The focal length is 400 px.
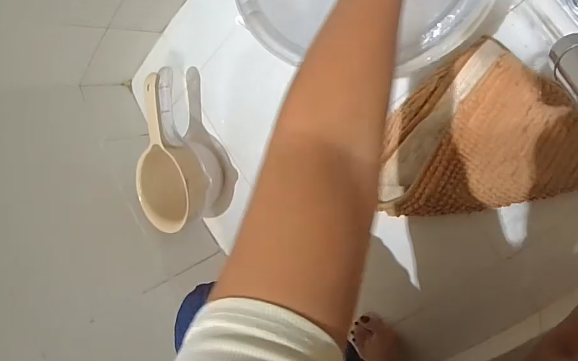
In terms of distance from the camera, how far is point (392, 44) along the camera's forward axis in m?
0.27

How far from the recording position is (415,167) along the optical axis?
51.2 centimetres

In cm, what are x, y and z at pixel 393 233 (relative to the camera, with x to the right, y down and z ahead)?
(16.1, 8.5, 60.3)

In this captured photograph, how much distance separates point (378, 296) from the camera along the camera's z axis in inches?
25.51

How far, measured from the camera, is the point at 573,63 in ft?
0.48

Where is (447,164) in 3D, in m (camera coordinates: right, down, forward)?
(0.202, -0.019, 0.474)

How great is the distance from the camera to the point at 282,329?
6.68 inches

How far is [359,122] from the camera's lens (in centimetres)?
24.9

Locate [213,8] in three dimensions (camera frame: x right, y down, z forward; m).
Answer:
(-0.164, -0.317, 0.701)

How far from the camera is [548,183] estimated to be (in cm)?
44.0

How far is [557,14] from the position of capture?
41.2 centimetres

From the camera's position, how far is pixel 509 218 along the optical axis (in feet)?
1.66
